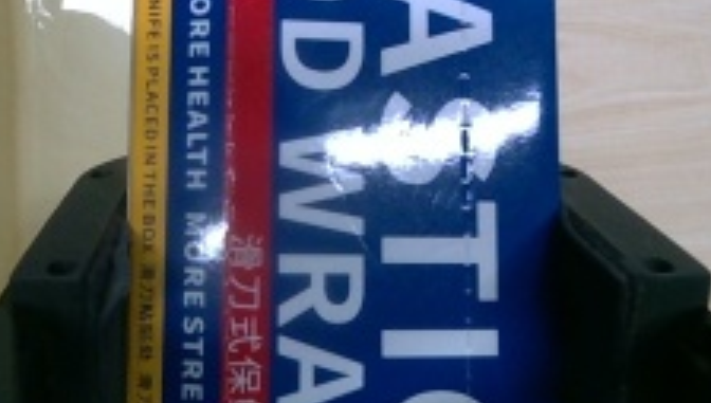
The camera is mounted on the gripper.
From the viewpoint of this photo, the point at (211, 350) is eight centimetres away.
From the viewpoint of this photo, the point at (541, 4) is nine centimetres away.
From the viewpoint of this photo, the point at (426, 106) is nine centimetres away.
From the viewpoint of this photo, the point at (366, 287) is nine centimetres away.
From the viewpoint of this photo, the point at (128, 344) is eight centimetres away.
